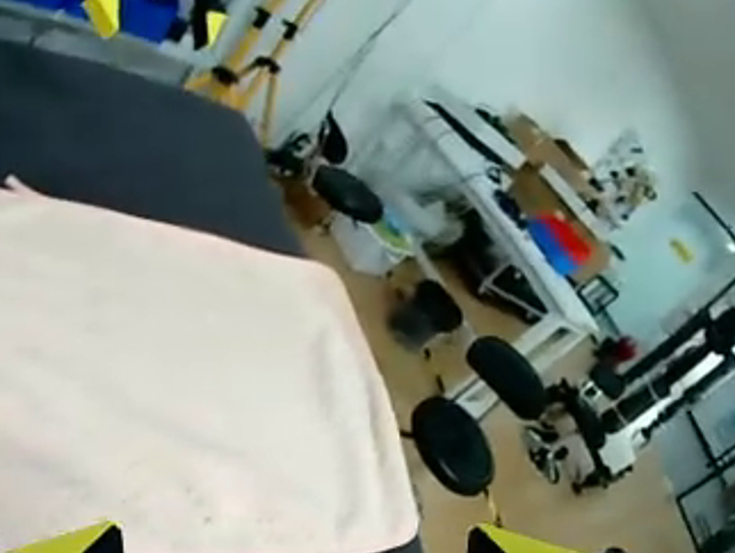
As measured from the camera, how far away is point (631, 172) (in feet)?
9.826

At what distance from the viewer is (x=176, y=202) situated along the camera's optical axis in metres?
0.504

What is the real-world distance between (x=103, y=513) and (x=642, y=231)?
166.24 inches

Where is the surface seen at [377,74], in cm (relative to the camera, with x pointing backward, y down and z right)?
(-211.9, -95.1, 7.1)

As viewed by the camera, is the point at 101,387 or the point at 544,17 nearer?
the point at 101,387

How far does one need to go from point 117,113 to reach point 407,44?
179.8cm

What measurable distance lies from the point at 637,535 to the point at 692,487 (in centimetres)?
121.1

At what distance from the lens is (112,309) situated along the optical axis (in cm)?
34.7

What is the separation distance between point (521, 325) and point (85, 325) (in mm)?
2775

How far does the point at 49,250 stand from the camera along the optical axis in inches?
13.62

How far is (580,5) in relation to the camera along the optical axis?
2169 millimetres

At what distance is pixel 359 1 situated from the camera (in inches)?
73.57

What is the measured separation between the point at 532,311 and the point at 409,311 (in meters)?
1.267

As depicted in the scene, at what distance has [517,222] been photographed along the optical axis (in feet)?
5.775

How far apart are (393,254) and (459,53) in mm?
1076

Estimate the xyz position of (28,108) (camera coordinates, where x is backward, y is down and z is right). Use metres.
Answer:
(-0.455, -0.229, -0.393)

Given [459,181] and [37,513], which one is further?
[459,181]

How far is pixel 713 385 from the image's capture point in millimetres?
1875

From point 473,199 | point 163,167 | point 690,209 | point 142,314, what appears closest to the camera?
point 142,314

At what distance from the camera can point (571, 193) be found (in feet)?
7.532

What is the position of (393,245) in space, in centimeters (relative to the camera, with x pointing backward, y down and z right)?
(-202.8, -13.1, 11.1)

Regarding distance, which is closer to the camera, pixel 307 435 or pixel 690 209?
pixel 307 435

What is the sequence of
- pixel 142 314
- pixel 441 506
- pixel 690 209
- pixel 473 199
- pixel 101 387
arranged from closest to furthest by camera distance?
1. pixel 101 387
2. pixel 142 314
3. pixel 441 506
4. pixel 473 199
5. pixel 690 209
